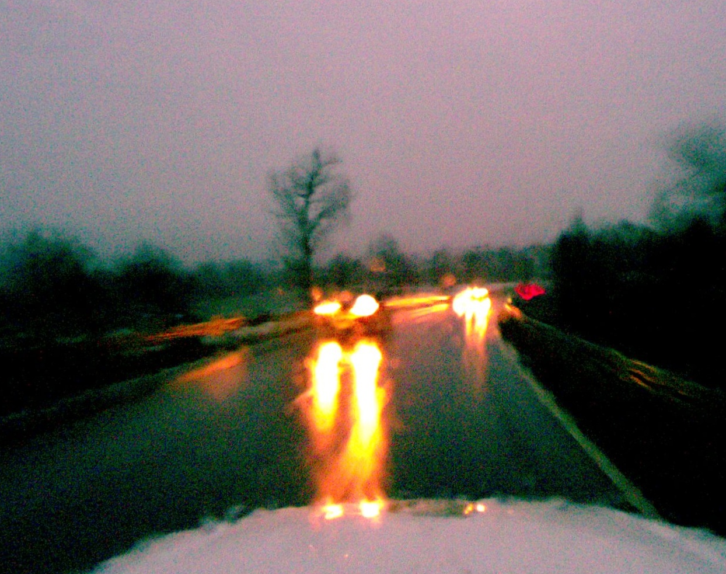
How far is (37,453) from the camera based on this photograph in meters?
5.65

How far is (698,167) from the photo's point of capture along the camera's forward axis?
11.0 meters

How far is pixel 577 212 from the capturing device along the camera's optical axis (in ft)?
120

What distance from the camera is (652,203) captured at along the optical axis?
42.0 feet

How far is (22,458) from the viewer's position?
5.53 metres

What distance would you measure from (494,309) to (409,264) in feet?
127

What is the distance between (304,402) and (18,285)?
16261 millimetres

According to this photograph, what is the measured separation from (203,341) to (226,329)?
0.68 metres

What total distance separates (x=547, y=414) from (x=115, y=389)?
672 centimetres

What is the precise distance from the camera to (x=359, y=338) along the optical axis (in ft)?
64.6

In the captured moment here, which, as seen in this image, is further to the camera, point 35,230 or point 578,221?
point 578,221

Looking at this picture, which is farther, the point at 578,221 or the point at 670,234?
the point at 578,221

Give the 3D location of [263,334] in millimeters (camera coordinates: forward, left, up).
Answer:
(19437, 3211, -1581)

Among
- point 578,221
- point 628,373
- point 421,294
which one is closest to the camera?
point 628,373

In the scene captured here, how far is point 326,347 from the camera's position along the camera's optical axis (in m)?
26.5

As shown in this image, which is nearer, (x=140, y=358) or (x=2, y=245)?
(x=140, y=358)

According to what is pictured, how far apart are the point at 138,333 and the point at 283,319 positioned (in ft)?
30.1

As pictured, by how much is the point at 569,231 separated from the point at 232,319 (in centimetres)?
2787

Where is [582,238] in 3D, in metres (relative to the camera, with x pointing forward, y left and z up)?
(36.74, -14.93, 3.21)

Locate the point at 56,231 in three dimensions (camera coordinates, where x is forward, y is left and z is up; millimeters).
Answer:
(20458, 10232, 1849)

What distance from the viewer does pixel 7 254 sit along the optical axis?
67.0 feet

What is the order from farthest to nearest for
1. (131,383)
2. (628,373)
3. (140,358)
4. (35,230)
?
(35,230) → (140,358) → (131,383) → (628,373)

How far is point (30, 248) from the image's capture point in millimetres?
20427
